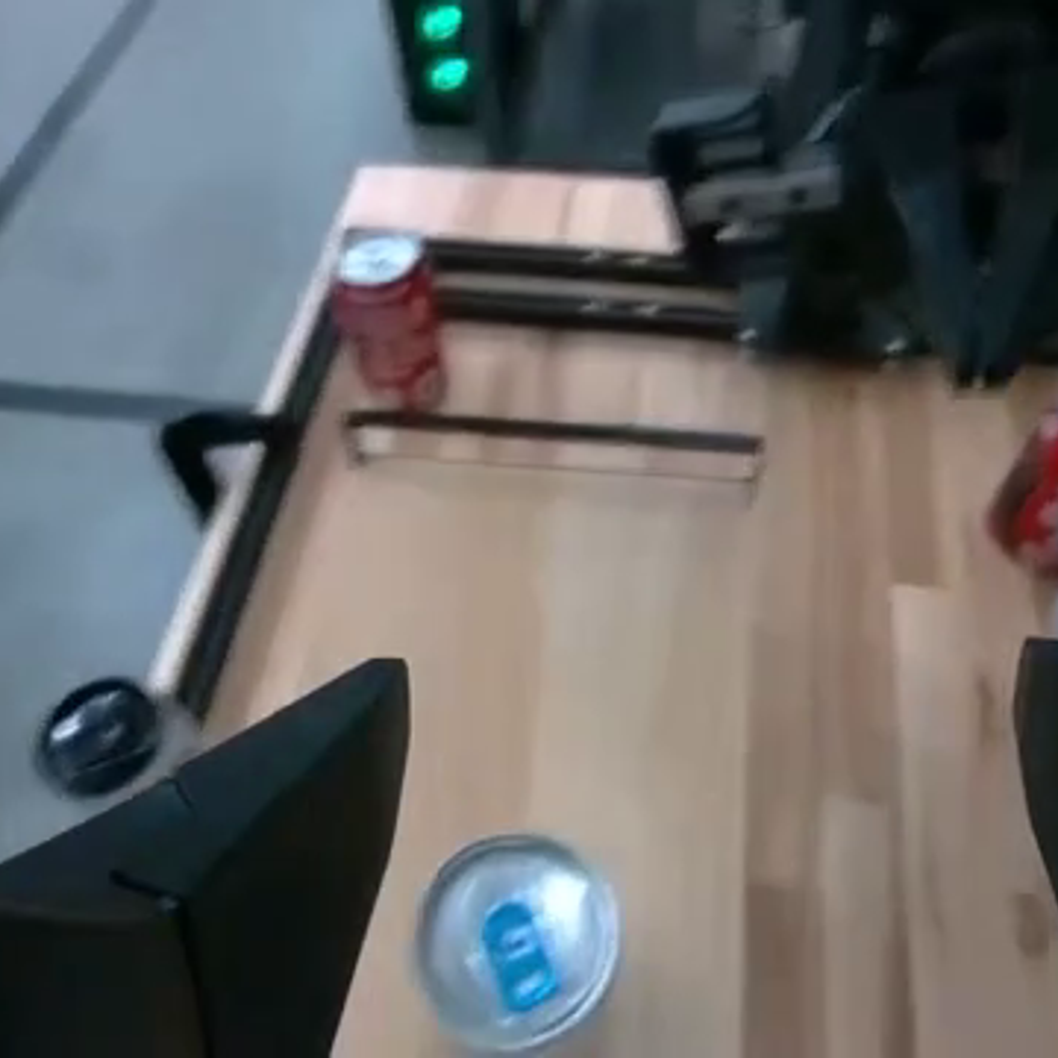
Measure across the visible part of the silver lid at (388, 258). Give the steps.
Real size ≈ 5.1 cm
Edge pixels: (339, 258), (418, 258)
Size in pixels = 418 − 339 = 79 px
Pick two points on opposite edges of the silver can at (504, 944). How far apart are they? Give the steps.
Real size ≈ 7.7 cm
Edge pixels: (415, 944), (618, 944)
Size in pixels = 618 − 415 = 203 px
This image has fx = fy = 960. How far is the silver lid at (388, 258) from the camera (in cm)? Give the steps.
Depth = focal length × real size ÷ size in pixels = 960 × 5.1 ÷ 79 = 62.0 cm
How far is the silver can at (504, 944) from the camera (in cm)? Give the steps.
Depth = focal length × real size ÷ size in pixels = 960 × 7.7 ÷ 203 = 36.4 cm
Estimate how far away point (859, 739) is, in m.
0.556
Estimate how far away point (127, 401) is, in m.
1.833
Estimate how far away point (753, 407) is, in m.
0.697
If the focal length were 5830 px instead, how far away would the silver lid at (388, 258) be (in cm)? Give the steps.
Depth = focal length × real size ÷ size in pixels = 5830 × 5.1 ÷ 79 = 376.4 cm
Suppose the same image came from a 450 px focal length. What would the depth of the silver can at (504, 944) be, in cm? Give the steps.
Depth = focal length × real size ÷ size in pixels = 450 × 7.7 ÷ 203 = 17.1 cm
